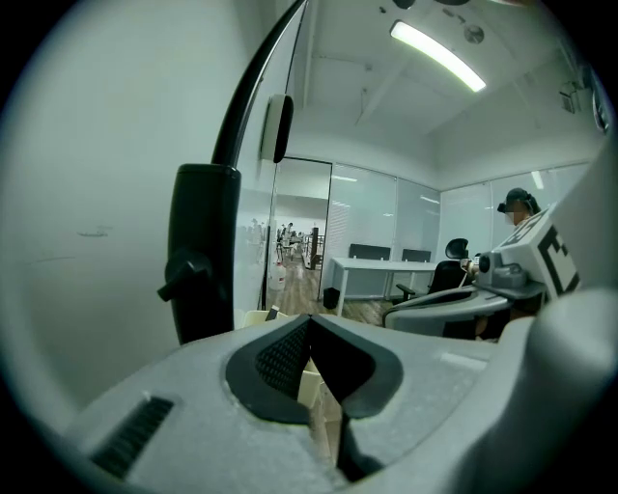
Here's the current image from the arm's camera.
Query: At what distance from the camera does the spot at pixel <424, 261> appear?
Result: About 8 feet.
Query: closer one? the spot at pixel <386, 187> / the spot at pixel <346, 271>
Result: The spot at pixel <346, 271>, I think.
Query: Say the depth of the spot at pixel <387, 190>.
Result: It's roughly 8 feet from the lens.
